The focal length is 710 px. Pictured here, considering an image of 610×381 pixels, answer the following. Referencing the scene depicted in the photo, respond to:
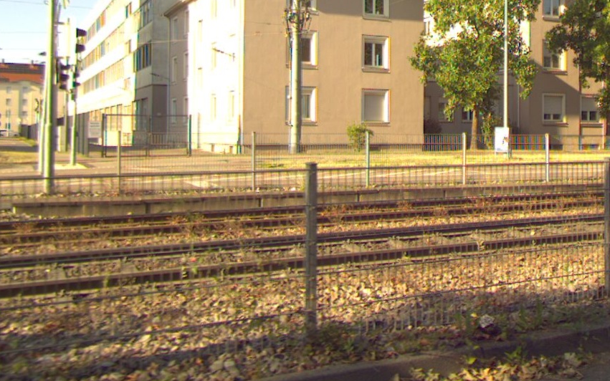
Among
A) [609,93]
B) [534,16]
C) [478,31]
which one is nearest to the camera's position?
[478,31]

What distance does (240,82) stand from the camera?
3812cm

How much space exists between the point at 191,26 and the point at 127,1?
101ft

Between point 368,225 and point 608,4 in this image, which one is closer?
point 368,225

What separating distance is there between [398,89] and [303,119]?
6273 millimetres

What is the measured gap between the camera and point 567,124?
159 ft

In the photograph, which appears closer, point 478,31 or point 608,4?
point 478,31

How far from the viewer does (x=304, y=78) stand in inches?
1549

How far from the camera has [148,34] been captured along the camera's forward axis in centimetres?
6269

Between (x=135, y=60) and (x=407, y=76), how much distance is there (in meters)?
35.7

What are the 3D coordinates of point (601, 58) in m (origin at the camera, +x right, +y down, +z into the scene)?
(18.88, -7.99, 42.38)

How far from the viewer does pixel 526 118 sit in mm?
47188

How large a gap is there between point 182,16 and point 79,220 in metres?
43.3

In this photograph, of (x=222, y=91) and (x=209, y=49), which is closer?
(x=222, y=91)

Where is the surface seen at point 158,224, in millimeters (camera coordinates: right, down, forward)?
(-1927, 415, 10109)

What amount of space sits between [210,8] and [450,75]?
1610 centimetres

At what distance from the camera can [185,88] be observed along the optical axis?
49780mm

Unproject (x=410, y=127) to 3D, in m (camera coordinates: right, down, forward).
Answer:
(6.34, -3.65, 42.08)

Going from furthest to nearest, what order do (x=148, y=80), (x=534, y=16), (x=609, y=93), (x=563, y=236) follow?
1. (x=148, y=80)
2. (x=534, y=16)
3. (x=609, y=93)
4. (x=563, y=236)

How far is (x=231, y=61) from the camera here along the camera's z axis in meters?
39.3

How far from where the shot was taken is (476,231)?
27.2 ft

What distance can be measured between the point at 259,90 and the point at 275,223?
29358 millimetres

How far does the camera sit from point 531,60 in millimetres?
38072
